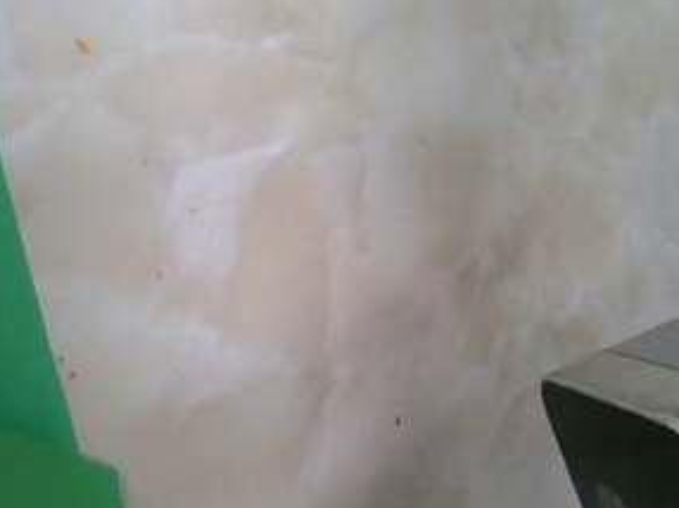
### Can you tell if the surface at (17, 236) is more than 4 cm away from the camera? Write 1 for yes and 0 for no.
1

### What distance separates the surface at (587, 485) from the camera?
13.2 cm, roughly.

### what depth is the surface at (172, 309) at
The surface at (172, 309) sits about 10.5 cm away.

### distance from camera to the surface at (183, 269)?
It's 10.6 cm away.

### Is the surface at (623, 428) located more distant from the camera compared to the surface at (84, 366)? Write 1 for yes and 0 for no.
1

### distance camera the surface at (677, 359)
Close to 12.0 cm.

